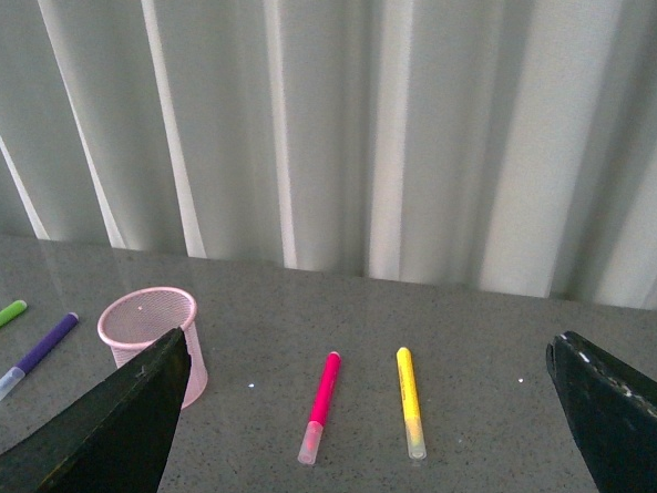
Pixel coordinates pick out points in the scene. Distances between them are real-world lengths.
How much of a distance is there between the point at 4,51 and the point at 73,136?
13.7 centimetres

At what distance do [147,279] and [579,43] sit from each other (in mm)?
615

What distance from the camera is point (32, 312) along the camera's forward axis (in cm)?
58.4

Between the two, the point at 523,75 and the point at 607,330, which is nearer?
the point at 523,75

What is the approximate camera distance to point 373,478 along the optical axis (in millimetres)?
379

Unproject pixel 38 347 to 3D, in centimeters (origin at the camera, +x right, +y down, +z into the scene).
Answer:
(-34.0, 11.8, 51.1)

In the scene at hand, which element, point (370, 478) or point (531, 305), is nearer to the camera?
point (370, 478)

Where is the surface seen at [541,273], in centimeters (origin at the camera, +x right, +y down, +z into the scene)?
(28.4, 3.5, 58.8)

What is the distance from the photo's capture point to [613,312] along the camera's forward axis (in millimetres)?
571

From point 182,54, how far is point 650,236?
62.1 cm

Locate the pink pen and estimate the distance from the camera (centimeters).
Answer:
(320, 407), 43.1 centimeters

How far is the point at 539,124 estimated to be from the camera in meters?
0.502

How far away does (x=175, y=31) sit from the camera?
0.524 metres

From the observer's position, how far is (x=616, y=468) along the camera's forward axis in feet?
0.260

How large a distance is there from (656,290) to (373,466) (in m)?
0.456

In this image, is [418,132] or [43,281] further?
[43,281]

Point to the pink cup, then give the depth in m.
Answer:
(143,324), 0.443 m

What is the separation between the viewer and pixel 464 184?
58.2cm

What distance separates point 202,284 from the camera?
637 millimetres
